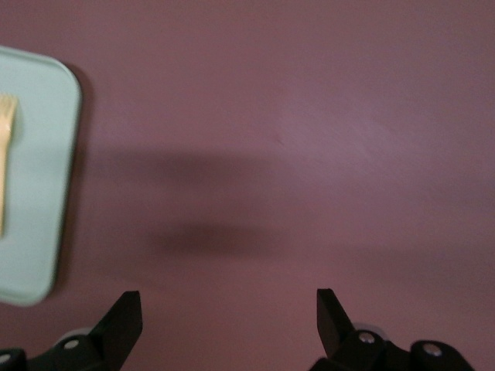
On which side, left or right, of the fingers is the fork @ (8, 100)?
Left.

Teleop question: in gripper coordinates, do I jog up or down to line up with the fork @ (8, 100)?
Up.

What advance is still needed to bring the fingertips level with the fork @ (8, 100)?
17.1 cm.

